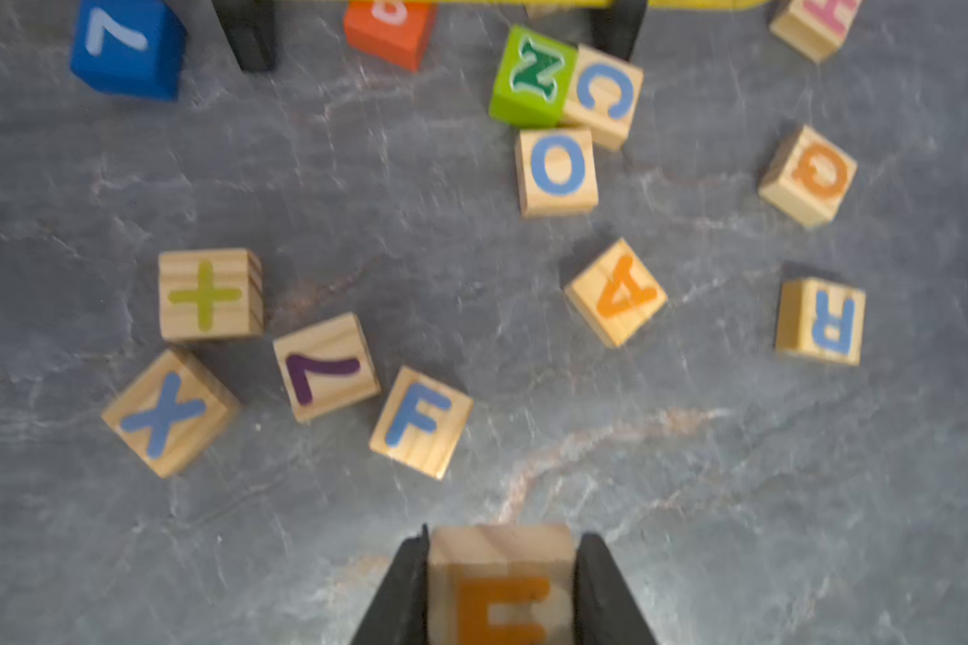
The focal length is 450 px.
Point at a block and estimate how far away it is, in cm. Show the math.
Pixel: (500, 572)
Endpoints: (427, 622), (572, 619)
Apparent size = √((572 - 427)² + (622 - 619)²) = 145 px
True size ≈ 2.5 cm
Distance = focal length × true size / apparent size = 450 × 2.5 / 145 = 7.8 cm
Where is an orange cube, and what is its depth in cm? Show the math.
Pixel: (385, 25)
Endpoints: (346, 13), (428, 39)
Apparent size = √((428 - 346)² + (39 - 13)²) = 86 px
True size ≈ 3.3 cm
Distance = focal length × true size / apparent size = 450 × 3.3 / 86 = 17.3 cm
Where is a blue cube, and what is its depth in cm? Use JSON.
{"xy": [131, 36], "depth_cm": 16.5}
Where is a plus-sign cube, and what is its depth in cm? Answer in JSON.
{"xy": [211, 280], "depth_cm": 16.1}
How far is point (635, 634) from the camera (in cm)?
6.7
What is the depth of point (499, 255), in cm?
19.1
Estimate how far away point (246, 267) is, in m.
0.163
